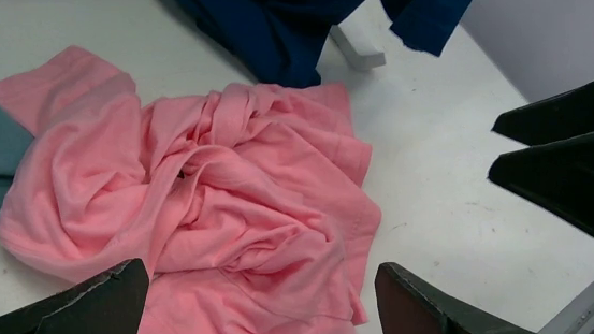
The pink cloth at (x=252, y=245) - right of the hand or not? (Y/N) N
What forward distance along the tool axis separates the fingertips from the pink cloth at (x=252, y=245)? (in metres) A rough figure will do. That'd be 0.10 m.
